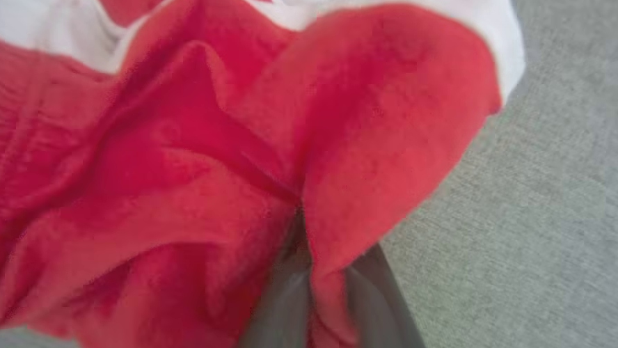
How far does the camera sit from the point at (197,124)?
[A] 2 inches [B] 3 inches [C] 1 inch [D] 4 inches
[D] 4 inches
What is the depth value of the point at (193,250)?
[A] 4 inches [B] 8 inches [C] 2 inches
[A] 4 inches
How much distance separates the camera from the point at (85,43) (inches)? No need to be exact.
4 inches
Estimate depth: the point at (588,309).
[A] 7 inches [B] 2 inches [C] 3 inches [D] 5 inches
[D] 5 inches
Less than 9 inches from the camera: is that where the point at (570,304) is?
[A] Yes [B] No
[A] Yes
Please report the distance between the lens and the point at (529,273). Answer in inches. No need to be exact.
5 inches
